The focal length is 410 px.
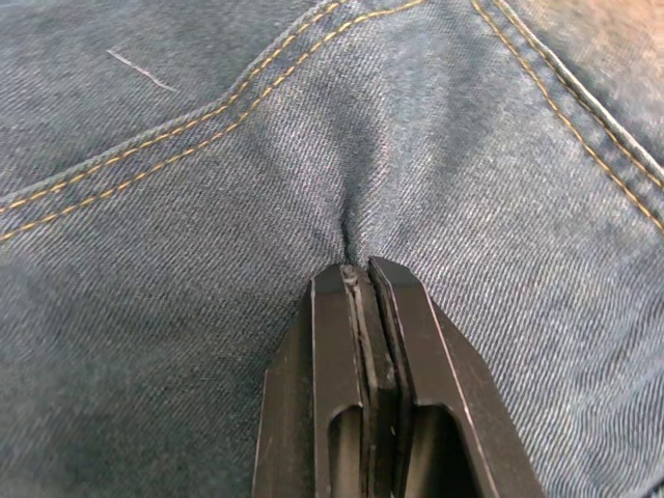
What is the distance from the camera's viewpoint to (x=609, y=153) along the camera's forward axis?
102mm

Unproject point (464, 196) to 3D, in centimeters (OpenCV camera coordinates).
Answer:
(3.5, -1.1, 10.5)

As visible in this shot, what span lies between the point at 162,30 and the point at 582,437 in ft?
0.462

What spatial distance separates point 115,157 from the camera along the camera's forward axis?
9.7 centimetres

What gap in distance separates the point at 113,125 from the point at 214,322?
0.056 meters

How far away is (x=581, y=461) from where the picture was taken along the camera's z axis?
0.273 ft

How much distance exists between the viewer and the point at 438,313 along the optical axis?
0.240 ft

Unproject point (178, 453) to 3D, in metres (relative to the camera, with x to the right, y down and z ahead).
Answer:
(-0.031, 0.044, 0.081)

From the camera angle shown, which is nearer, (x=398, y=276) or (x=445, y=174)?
(x=398, y=276)

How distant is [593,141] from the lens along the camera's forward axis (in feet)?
0.336

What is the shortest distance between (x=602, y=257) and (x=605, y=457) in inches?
1.73

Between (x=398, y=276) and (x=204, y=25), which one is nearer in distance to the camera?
(x=398, y=276)

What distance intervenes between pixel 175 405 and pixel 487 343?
70 mm

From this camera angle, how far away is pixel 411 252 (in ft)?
0.321

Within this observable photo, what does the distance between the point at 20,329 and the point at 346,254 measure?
71 millimetres

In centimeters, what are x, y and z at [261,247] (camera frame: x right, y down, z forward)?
(-1.6, 0.2, 9.7)

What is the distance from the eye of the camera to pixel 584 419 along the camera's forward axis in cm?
8.6

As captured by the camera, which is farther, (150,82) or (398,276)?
(150,82)

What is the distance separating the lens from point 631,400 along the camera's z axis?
0.086 meters

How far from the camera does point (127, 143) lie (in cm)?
9.8

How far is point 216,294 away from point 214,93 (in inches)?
2.04
